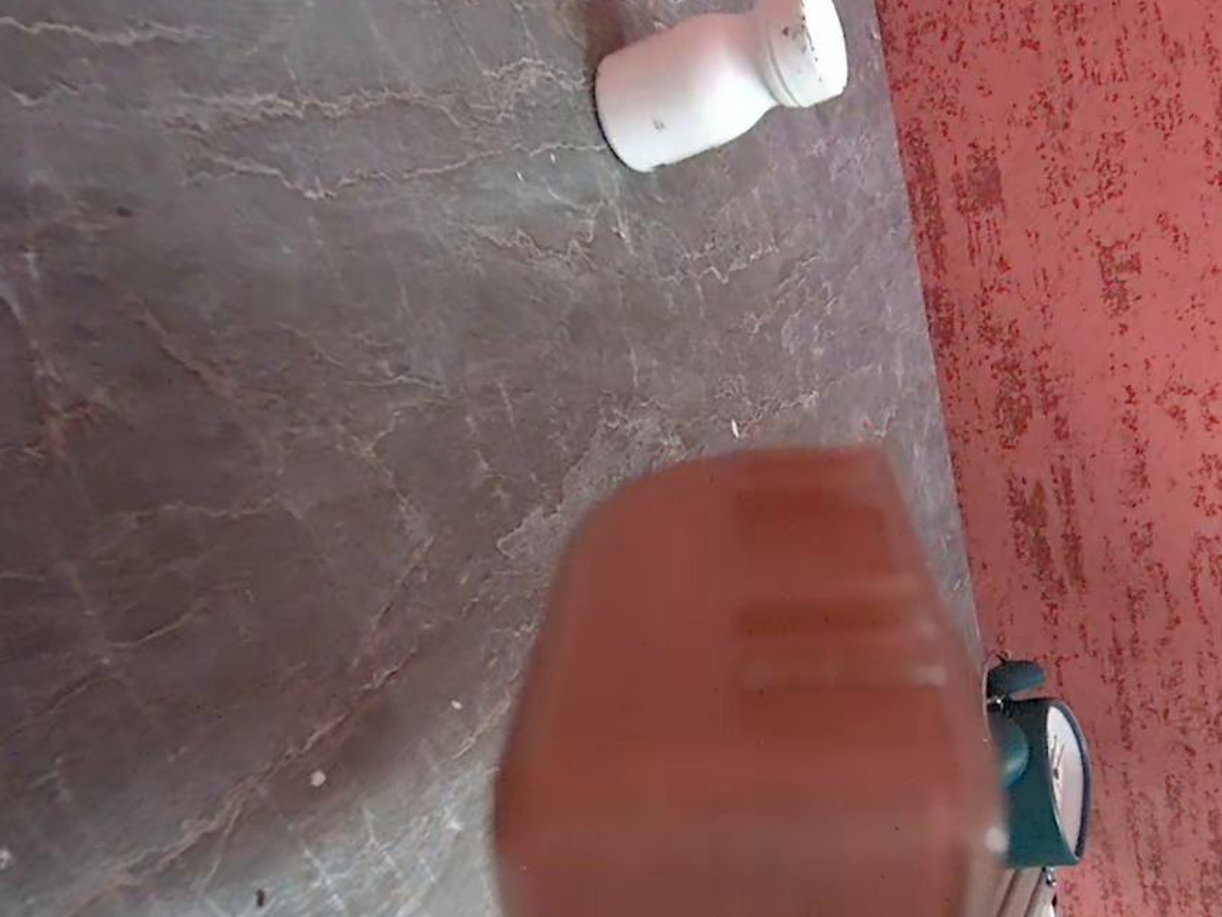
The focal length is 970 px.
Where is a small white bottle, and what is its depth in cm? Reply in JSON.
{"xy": [683, 90], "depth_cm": 28.8}
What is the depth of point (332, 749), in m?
0.19
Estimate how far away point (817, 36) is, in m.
0.27
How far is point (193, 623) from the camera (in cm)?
17.1
